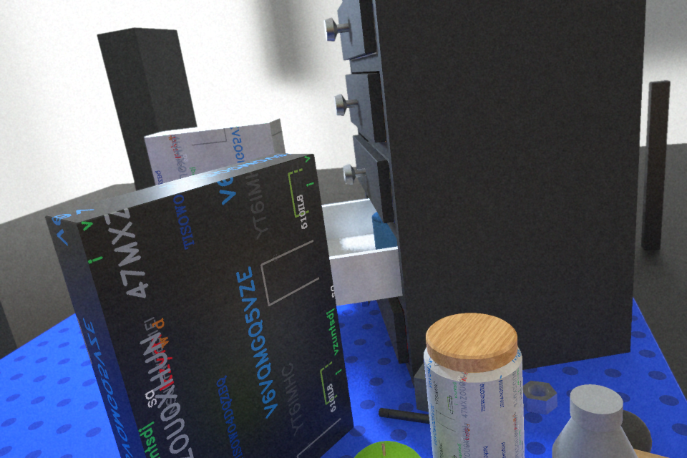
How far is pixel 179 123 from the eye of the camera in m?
3.247

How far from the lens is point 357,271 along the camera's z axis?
58.0 centimetres

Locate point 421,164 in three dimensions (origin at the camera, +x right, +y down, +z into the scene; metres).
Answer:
(0.079, -0.066, 0.523)

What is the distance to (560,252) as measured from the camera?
1.853 ft

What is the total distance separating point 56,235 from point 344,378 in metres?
0.306

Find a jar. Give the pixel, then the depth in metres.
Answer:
[474,388], 0.384 metres

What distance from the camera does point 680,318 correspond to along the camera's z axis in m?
1.791

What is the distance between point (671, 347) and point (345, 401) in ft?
5.043

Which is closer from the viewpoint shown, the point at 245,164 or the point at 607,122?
the point at 245,164

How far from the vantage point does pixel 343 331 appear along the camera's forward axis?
0.749m

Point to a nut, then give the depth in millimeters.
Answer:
(539, 397), 528 millimeters

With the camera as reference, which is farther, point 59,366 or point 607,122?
point 59,366

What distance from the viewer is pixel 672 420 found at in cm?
49.7

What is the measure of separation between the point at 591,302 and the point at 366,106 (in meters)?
0.340

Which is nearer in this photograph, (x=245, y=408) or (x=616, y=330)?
(x=245, y=408)

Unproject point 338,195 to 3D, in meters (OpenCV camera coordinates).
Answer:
(-0.038, -0.280, 4.207)

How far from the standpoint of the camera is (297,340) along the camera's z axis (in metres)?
0.467

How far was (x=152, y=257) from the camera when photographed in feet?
1.152

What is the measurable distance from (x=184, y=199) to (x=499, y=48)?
1.095 ft
